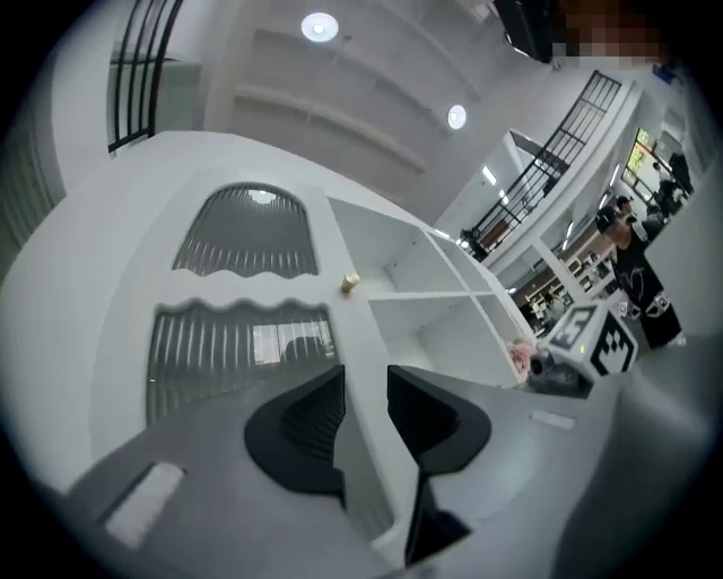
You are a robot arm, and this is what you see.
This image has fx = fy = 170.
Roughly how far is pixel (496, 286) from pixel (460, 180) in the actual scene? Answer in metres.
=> 3.81m
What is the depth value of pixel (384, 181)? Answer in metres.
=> 4.27m
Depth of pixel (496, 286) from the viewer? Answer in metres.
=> 1.74m
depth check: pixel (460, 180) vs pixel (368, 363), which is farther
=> pixel (460, 180)
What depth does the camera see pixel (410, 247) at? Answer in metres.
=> 0.64m
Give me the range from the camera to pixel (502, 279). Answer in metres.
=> 3.90m
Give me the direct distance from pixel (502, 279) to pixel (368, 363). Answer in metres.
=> 5.31m
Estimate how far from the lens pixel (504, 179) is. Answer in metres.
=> 4.12m
